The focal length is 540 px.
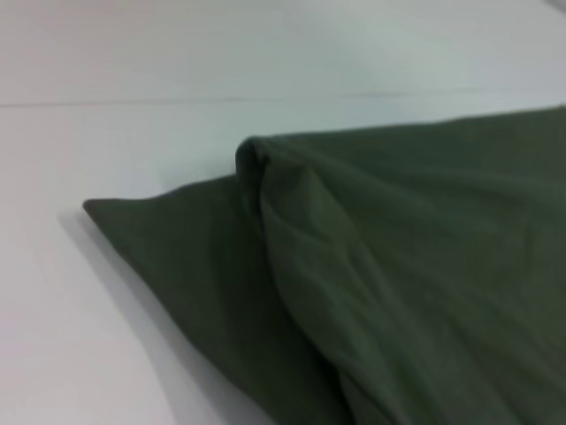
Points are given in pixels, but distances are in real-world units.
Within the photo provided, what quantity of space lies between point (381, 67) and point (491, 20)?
341 millimetres

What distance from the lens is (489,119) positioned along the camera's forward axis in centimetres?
51.4

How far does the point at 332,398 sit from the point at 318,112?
0.268 metres

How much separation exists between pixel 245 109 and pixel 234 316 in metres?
0.210

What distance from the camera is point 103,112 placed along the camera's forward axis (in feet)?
1.232

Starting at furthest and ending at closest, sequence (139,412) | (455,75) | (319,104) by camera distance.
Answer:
1. (455,75)
2. (319,104)
3. (139,412)

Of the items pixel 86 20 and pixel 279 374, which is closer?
pixel 279 374

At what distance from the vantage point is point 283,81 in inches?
19.04

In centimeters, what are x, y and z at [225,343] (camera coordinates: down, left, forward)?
(6.1, 2.4, 25.6)

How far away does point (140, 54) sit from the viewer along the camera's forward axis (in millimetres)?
453

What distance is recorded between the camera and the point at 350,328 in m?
0.276

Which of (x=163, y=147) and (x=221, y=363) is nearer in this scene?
(x=221, y=363)

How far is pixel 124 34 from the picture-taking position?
473mm

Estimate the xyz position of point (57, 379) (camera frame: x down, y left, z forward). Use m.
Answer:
(0.066, 0.089, 0.221)

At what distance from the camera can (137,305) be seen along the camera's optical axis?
0.259 m

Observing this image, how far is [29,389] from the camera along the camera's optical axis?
0.706 feet

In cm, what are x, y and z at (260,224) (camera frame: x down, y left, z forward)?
(0.5, 1.0, 32.1)

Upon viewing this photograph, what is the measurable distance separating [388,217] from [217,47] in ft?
0.821

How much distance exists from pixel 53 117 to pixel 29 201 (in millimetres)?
86

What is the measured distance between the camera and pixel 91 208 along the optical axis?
29.8 cm

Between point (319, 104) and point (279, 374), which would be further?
point (319, 104)

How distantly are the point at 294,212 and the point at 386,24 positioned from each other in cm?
43.6

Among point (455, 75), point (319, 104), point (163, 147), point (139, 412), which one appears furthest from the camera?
point (455, 75)
